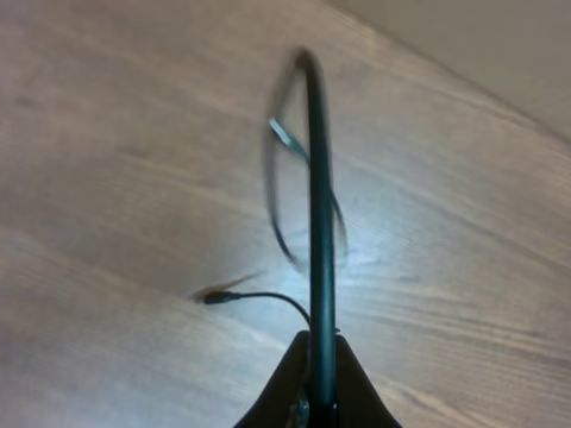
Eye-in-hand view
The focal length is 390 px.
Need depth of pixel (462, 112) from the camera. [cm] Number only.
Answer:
46.5
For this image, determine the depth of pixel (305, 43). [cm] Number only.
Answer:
44.5
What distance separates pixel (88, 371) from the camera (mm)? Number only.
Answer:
390
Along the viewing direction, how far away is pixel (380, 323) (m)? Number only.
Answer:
0.431
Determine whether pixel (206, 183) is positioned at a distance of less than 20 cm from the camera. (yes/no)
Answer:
No
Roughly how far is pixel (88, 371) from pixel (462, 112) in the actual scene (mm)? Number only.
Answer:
503
